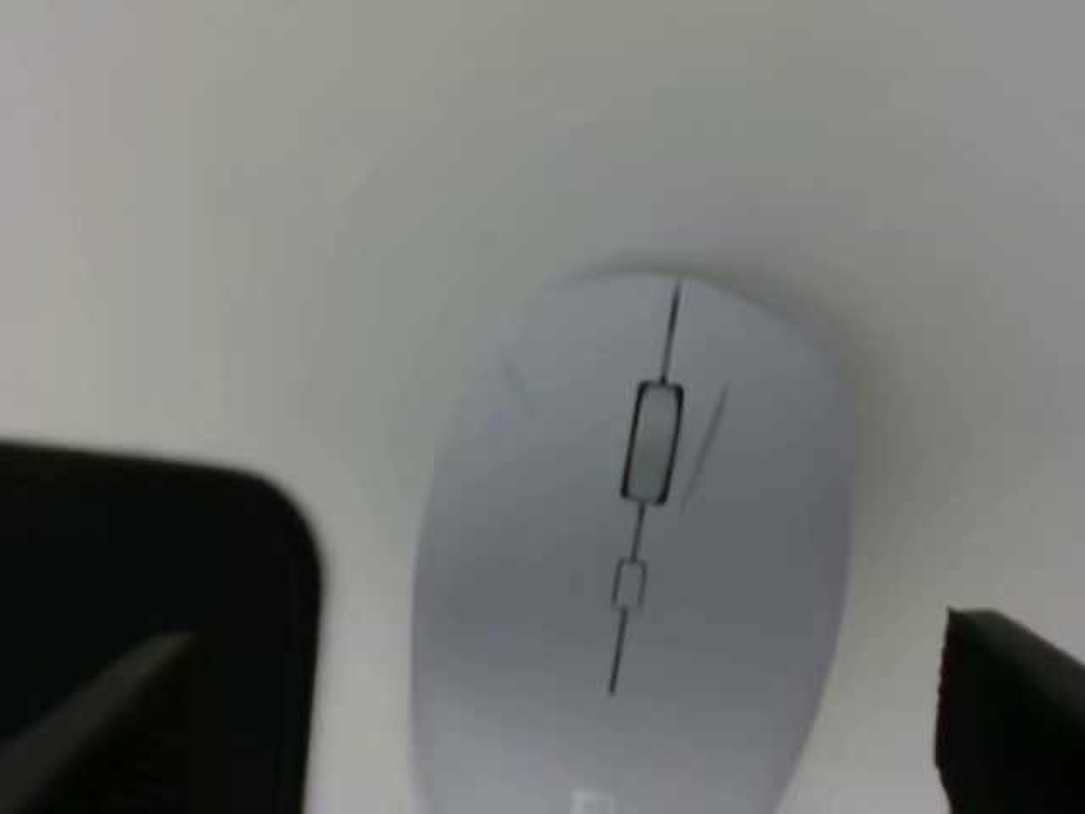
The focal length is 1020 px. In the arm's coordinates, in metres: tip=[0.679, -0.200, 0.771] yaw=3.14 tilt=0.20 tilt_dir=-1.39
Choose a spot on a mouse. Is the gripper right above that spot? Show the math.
Mouse: pixel (631, 550)
Going straight down, the gripper lands at: (577, 561)
Error right in the picture ≈ 0.008 m
Error up in the picture ≈ 0.002 m
Picture right, in the arm's axes = (cos(yaw), sin(yaw)) = (cos(3.14), sin(3.14)) = (-1.000, 0.002)
Picture up, in the arm's axes = (-sin(yaw), cos(yaw)) = (-0.002, -1.000)
Move = error right × picture right + error up × picture up = 0.008 × (-1.000, 0.002) + 0.002 × (-0.002, -1.000) = (-0.008, -0.002) m
New position = tip + move = (0.679, -0.200) + (-0.008, -0.002) = (0.671, -0.202) m
Distance to move = √((-0.008)² + (-0.002)²) = 0.008 m
Lined up (within 0.02 m)? 0.008 < 0.02, so yes
